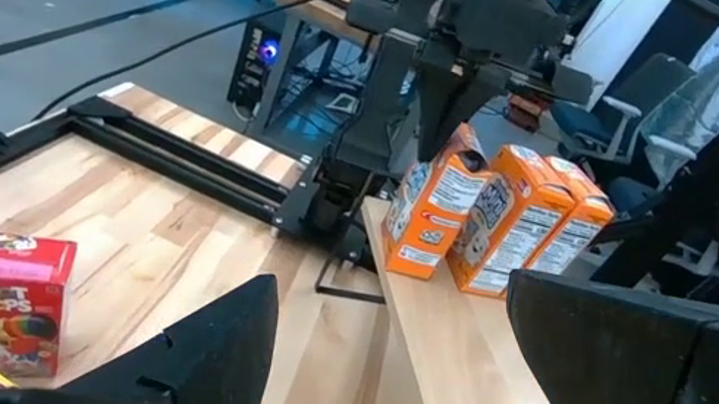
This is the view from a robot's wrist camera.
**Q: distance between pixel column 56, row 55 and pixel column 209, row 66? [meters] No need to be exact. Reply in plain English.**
The distance separating pixel column 56, row 55 and pixel column 209, row 66 is roughly 0.8 m.

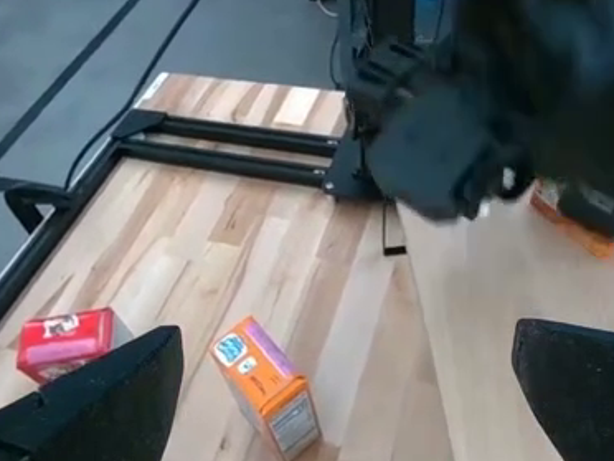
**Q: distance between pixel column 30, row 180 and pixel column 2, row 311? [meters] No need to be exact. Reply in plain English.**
The distance separating pixel column 30, row 180 and pixel column 2, row 311 is roughly 1.6 m.

